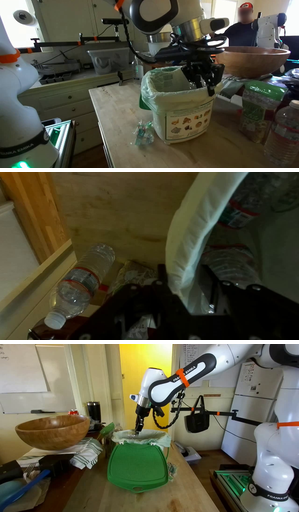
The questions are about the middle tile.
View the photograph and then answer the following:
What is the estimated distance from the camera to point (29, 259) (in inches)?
66.67

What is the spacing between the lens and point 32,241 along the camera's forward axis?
1663 millimetres

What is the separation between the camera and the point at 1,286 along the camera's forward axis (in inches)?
57.38

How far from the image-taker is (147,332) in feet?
0.980

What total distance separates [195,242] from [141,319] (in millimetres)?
219

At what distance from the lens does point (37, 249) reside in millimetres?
1718

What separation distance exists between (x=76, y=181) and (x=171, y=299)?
1.055 feet

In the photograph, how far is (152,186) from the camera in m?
0.309

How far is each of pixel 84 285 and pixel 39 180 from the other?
137.7 centimetres

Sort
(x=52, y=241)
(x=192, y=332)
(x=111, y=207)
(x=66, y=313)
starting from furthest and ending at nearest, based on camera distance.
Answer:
(x=52, y=241) → (x=111, y=207) → (x=66, y=313) → (x=192, y=332)

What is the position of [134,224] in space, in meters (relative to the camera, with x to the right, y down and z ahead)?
(-0.035, -0.068, 0.359)

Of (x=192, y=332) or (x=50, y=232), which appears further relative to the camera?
(x=50, y=232)

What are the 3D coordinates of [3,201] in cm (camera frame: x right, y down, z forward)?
(-120.9, -45.0, 140.5)

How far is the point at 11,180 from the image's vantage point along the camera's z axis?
132.6cm

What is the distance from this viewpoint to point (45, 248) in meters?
1.696

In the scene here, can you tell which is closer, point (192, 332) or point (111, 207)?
point (192, 332)

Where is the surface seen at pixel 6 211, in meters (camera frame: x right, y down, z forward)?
(-1.188, -0.369, 1.410)

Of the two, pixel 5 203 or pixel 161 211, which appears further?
pixel 5 203

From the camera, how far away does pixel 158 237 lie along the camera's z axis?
36.8 centimetres

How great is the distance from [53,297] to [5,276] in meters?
1.635

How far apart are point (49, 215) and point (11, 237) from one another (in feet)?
1.277

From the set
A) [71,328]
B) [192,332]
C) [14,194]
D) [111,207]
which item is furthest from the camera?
[14,194]

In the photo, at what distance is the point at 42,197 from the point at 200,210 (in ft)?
5.259
